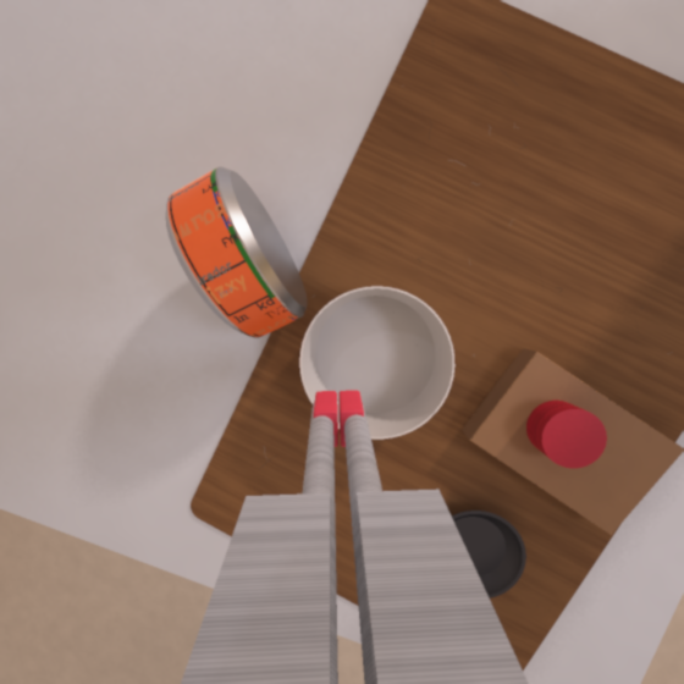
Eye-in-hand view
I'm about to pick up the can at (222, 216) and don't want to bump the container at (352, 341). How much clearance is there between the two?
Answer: Approx. 0.006 m.
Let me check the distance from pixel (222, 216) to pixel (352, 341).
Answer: Approx. 0.111 m.
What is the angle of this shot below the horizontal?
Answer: Approx. 83 deg.
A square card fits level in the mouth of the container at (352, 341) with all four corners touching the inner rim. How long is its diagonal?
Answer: Approx. 0.082 m.
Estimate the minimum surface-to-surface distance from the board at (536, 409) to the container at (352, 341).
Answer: Approx. 0.036 m.
